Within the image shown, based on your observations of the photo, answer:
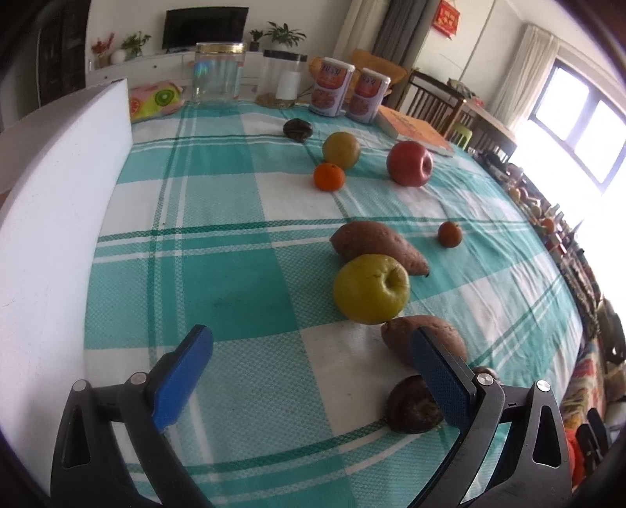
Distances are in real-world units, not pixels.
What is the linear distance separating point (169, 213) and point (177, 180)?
0.164 feet

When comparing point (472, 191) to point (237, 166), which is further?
point (472, 191)

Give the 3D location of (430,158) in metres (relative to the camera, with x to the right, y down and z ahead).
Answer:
(0.168, -0.139, 0.287)

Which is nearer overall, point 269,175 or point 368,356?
point 368,356

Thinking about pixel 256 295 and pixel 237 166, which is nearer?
pixel 256 295

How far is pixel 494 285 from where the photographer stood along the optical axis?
0.804 ft

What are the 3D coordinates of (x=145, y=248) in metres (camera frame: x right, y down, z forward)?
(-0.130, -0.008, 0.159)

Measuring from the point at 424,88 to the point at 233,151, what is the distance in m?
2.305

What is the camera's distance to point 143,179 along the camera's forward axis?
20.2 cm

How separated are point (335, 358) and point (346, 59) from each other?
2802 millimetres

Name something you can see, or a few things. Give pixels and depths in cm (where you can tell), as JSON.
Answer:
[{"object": "red apple", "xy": [409, 162], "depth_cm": 27.9}, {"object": "teal-checked tablecloth", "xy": [234, 274], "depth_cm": 16.8}, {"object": "dark fruit", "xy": [411, 407], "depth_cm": 11.7}, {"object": "white foam board", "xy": [58, 218]}, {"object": "brownish pear", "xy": [340, 150], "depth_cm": 26.8}, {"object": "yellow-green apple", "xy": [370, 288], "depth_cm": 13.9}]

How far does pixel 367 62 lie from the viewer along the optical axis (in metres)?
1.690

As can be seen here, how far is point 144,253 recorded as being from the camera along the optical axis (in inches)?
6.16

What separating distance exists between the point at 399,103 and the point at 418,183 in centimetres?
229.4

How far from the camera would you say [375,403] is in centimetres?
13.5

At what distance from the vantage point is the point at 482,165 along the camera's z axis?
2.314ft

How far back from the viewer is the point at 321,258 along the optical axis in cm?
19.7

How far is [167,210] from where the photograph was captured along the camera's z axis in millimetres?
187
